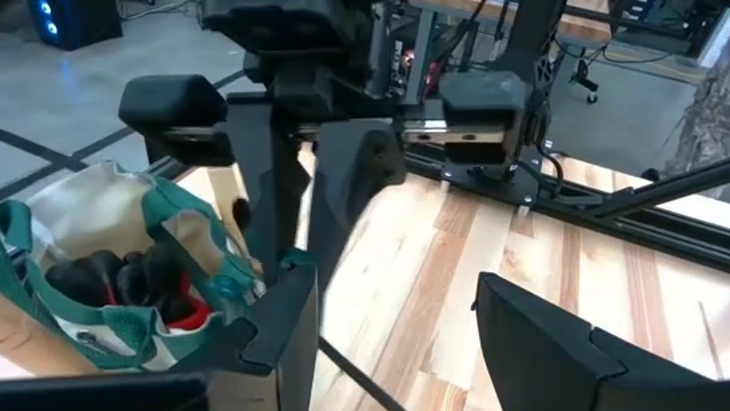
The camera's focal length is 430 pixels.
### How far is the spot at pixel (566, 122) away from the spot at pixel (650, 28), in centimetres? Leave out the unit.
126.5

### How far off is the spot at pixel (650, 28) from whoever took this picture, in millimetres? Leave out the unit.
1547

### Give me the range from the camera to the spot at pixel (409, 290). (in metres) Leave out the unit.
0.436

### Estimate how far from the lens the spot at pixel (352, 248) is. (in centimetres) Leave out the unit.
47.4

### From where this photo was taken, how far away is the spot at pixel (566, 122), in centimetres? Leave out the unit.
277.8

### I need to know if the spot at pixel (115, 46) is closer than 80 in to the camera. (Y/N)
N

